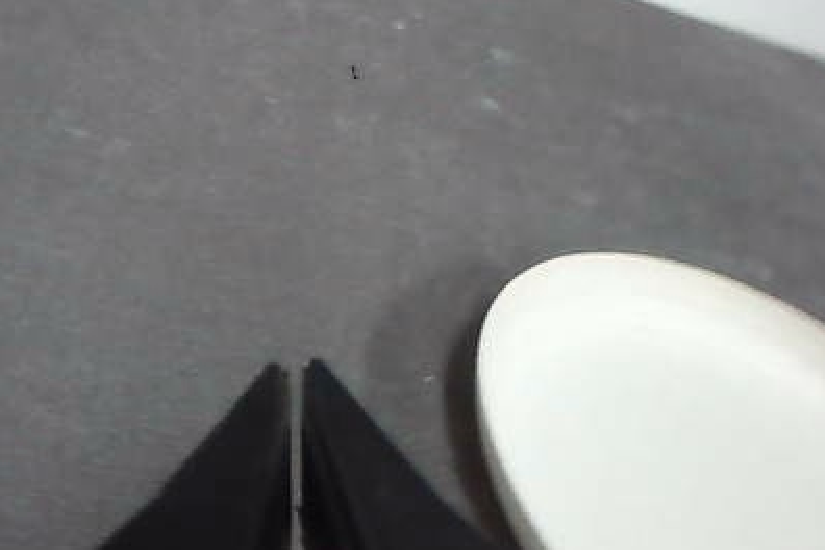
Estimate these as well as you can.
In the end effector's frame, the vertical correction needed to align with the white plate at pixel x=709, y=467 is 13.6 cm down.
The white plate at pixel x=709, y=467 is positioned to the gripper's right.
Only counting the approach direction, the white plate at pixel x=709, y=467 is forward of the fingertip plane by 15.8 cm.
